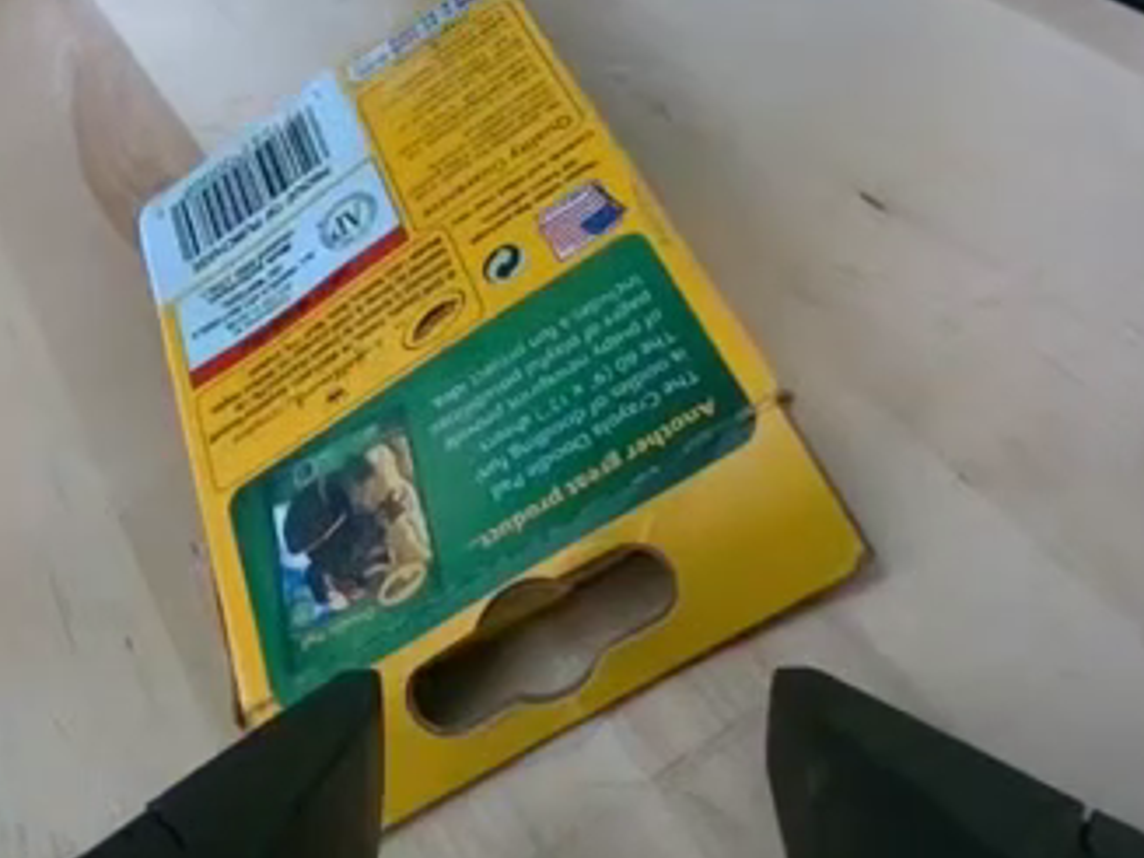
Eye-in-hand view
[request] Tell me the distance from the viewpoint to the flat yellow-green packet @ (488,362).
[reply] 141 mm
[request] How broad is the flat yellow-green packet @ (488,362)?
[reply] 72 mm
